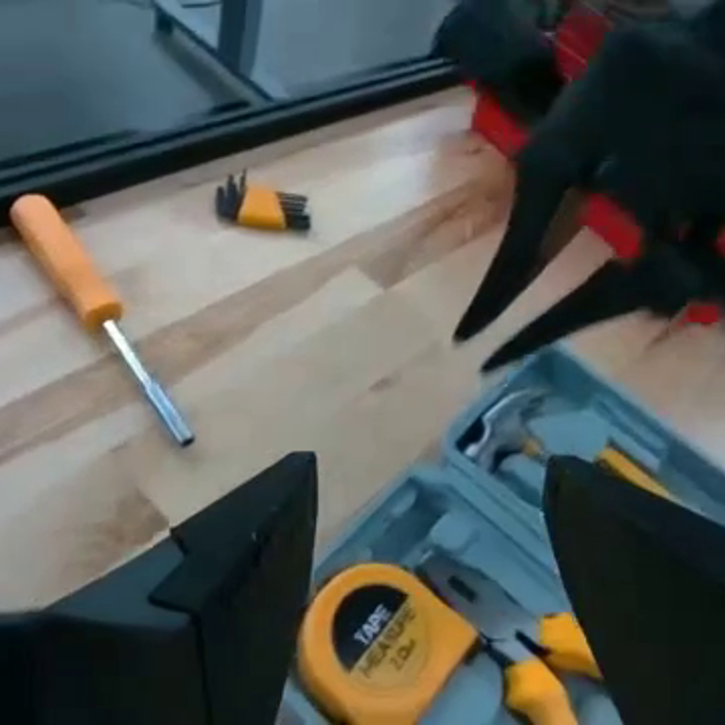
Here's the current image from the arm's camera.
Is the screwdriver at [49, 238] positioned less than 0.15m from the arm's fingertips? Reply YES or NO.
NO.
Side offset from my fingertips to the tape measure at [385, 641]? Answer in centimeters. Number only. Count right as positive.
-1.0
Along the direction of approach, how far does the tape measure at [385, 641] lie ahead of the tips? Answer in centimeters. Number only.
10.2
